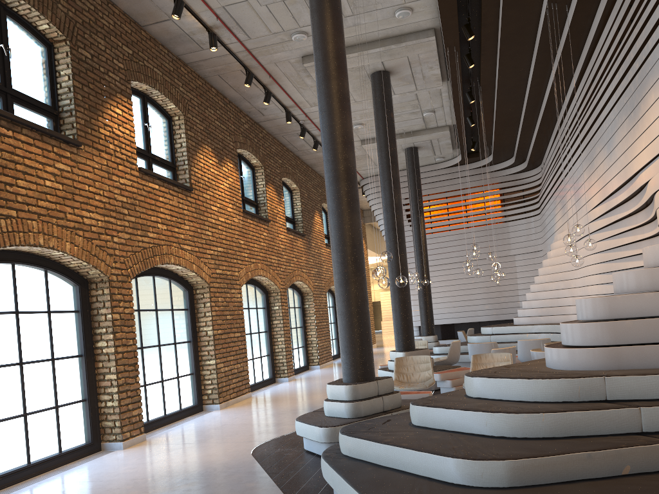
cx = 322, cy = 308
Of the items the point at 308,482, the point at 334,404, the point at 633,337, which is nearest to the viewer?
the point at 633,337

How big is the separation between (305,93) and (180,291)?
5.05 m

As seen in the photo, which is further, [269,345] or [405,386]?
[269,345]

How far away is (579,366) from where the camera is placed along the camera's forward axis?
4.15m

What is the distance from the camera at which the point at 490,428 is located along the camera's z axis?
3.83 meters

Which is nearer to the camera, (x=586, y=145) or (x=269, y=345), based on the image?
(x=586, y=145)

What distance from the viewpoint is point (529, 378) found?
4002 millimetres

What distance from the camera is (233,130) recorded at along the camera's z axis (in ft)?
38.9

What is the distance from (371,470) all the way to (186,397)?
20.9 feet

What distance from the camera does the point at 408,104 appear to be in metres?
12.9

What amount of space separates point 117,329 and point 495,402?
16.8 ft

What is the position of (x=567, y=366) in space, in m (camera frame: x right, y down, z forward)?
(1.83, 0.43, 4.23)

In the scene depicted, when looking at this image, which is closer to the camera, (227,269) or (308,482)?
(308,482)

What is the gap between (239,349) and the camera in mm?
11131

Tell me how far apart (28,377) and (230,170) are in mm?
6415

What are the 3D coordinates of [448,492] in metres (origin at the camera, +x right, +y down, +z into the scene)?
(0.74, 1.08, 3.34)

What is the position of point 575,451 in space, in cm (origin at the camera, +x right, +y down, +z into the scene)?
(149, 84, 334)

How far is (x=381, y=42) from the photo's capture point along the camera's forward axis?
975 centimetres

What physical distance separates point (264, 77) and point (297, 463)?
7867mm

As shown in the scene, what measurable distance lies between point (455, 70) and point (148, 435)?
856 cm

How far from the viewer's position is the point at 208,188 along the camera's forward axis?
10463mm

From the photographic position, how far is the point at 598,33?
325 inches

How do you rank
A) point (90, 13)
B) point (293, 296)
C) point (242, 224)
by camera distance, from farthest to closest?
point (293, 296) > point (242, 224) > point (90, 13)
